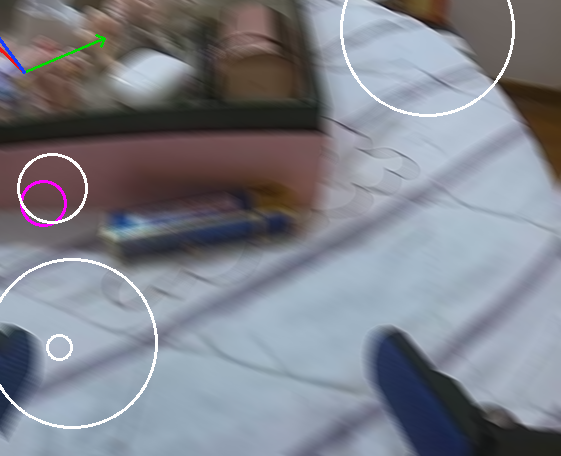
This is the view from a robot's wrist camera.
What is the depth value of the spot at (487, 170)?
roughly 20.4 centimeters
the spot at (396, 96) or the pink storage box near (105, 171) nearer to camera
the pink storage box near (105, 171)
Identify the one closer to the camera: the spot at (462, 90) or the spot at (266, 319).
the spot at (266, 319)
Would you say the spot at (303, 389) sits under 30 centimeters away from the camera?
yep
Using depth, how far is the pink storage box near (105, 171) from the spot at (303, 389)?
roughly 12.2 centimeters
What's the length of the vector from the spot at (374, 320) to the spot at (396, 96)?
roughly 14.5 centimeters
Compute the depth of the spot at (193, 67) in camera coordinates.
roughly 24.0 centimeters
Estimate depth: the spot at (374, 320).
roughly 15.6 centimeters
